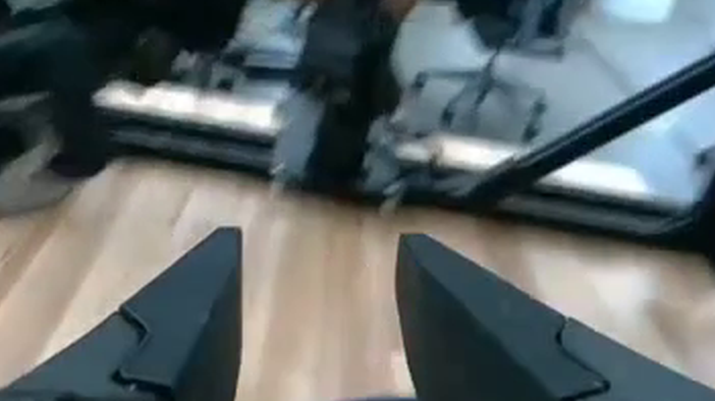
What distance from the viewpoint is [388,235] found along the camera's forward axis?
604 millimetres

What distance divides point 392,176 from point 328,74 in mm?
125

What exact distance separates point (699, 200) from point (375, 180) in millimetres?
305

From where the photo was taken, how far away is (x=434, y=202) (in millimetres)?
655

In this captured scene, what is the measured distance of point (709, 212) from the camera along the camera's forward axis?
2.158ft

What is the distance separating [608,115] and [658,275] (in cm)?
15.3

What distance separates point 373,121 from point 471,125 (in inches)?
100.62

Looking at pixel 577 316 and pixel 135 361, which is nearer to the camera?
pixel 135 361

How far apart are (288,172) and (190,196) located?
0.313 feet

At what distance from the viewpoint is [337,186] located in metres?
0.63

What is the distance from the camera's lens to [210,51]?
38.7 centimetres

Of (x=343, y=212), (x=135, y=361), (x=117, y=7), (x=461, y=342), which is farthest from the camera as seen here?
(x=343, y=212)

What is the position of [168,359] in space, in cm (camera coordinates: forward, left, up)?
(6.4, 1.9, -1.5)

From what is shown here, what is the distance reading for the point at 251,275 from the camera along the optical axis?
50.8 cm

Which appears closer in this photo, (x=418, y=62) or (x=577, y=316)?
(x=577, y=316)

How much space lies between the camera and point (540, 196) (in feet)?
2.25

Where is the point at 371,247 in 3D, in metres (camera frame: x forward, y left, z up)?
(0.578, -0.010, -0.039)

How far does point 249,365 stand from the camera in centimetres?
42.9

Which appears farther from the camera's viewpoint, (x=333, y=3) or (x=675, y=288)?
(x=675, y=288)

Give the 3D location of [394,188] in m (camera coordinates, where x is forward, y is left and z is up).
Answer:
(0.632, -0.032, 0.012)

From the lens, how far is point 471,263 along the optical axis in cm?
9.5

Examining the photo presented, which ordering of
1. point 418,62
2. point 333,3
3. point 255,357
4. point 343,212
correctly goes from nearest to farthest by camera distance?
1. point 255,357
2. point 333,3
3. point 343,212
4. point 418,62

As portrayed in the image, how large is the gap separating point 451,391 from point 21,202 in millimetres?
509
